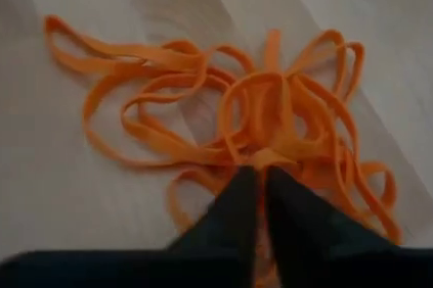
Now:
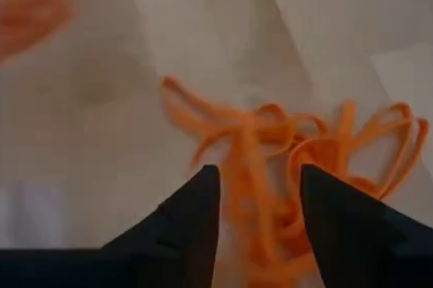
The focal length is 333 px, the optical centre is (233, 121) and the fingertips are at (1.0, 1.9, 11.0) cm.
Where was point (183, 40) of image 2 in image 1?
out of view
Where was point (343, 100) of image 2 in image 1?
[266, 29]
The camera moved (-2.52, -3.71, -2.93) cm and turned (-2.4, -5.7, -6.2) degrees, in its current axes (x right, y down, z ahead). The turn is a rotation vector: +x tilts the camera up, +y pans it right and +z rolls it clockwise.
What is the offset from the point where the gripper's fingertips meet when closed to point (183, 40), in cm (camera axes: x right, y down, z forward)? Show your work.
In image 1: out of view, so can't triangulate
Depth ≈ 19.3 cm
Right of the camera = (x - centre x) × depth / focal length = (183 - 233) × 19.3 / 333 = -2.9 cm
Down from the camera = (y - centre y) × depth / focal length = (40 - 121) × 19.3 / 333 = -4.7 cm
Offset = (right, down, depth) - fingertips = (-2.9, -4.7, 19.3) - (1.0, 1.9, 11.0) = (-3.9, -6.6, 8.3) cm
Between the fingers? no
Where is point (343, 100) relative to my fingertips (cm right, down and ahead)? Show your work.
In image 1: (266, 29)
Lens distortion: small
Without the rotation = (266, 29) rotated by (2.4, 5.7, 6.2) degrees = (311, 18)
Disparity in y = 18 - 100 = -82 px
Pixels from centre = 18 - 121 = -103 px
Depth = (focal length × move down - pixels from centre × move ahead) / disparity = (333 × (-3.71) - (-103) × (-2.93)) / (-82) = (-1235.43 - 301.79) / (-82) = -1537.22 / (-82) = 18.7 cm
Right of the camera = (x - centre x) × depth / focal length = (343 - 233) × 18.7 / 333 = 6.2 cm
Down from the camera = (y - centre y) × depth / focal length = (100 - 121) × 18.7 / 333 = -1.2 cm
Offset = (right, down, depth) - fingertips = (6.2, -1.2, 18.7) - (1.0, 1.9, 11.0) = (5.2, -3.1, 7.7) cm
Between the fingers? no
